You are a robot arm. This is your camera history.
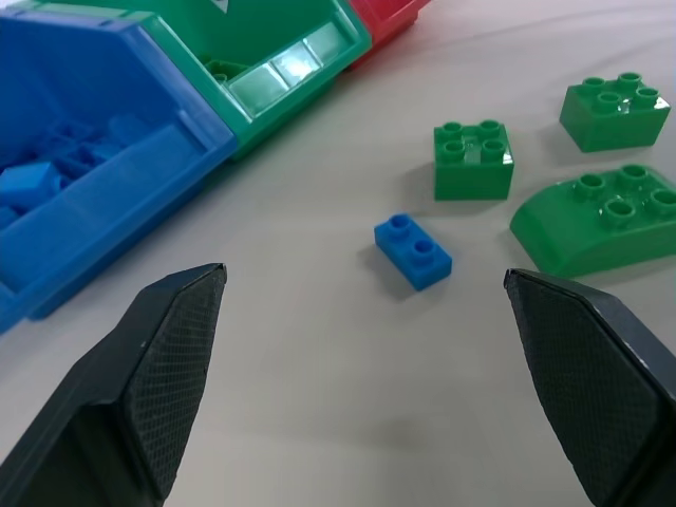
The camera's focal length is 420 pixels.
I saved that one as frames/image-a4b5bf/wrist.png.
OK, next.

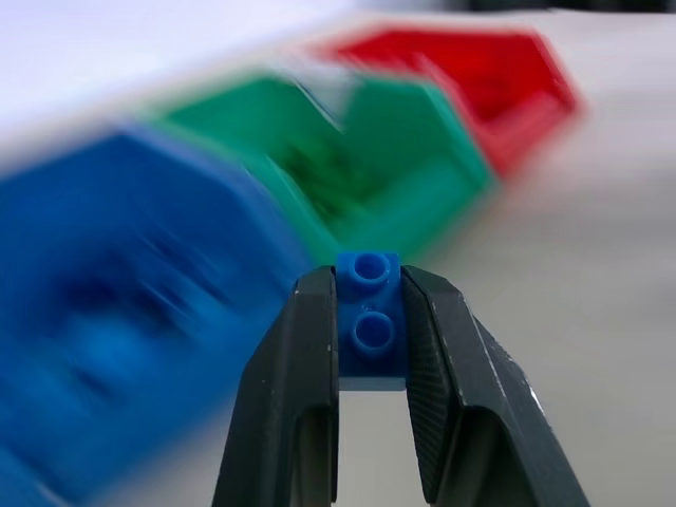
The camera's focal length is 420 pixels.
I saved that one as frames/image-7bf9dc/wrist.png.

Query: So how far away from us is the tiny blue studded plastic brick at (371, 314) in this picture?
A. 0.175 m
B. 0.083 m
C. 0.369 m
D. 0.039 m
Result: B
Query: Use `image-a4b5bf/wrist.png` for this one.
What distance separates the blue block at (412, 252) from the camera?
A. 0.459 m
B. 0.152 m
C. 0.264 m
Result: B
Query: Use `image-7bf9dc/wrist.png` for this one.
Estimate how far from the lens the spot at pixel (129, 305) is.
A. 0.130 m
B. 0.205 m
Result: B
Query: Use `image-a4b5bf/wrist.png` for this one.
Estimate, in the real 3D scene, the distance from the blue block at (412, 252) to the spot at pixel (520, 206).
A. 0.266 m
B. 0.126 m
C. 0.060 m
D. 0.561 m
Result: C
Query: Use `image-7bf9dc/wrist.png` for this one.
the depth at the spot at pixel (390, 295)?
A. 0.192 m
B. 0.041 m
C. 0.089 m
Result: C
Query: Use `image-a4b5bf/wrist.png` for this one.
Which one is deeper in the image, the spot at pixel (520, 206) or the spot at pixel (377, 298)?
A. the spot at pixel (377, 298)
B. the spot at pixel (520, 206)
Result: B
